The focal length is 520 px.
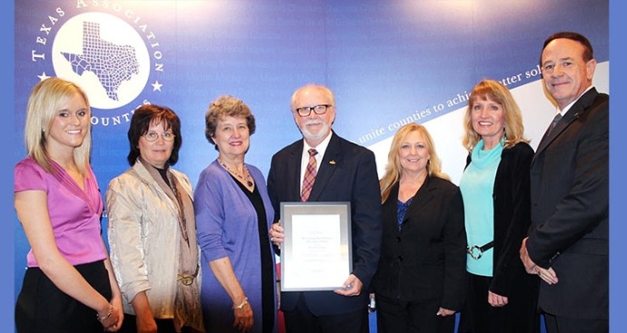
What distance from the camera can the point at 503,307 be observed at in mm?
3410

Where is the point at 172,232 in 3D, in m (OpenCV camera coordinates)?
(-0.90, 0.42, 3.35)

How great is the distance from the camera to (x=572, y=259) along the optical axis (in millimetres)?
2979

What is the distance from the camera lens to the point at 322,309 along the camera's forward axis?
3385 millimetres

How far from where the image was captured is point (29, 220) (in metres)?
2.79

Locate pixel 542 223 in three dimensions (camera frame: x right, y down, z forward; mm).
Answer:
(1359, 339, 3100)

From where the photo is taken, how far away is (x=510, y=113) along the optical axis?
3615mm

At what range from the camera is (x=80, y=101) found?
3090 mm

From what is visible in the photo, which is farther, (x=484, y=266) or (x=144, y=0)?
(x=144, y=0)

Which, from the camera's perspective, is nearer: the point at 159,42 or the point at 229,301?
the point at 229,301

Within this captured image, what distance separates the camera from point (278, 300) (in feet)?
13.0

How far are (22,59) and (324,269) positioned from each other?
115 inches

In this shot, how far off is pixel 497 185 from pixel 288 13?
2305 millimetres

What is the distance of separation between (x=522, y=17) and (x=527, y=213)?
7.04ft

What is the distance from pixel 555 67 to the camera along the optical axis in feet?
10.8

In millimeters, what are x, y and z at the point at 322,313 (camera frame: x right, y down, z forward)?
(56, 951, 3383)

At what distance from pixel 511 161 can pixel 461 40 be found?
1.61 meters

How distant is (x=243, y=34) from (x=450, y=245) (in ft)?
7.98

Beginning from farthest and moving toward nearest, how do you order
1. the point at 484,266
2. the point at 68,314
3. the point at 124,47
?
the point at 124,47 → the point at 484,266 → the point at 68,314

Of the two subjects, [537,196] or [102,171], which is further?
[102,171]

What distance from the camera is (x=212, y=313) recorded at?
11.3ft

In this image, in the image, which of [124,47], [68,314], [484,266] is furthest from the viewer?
[124,47]

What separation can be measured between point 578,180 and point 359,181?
1.27 metres
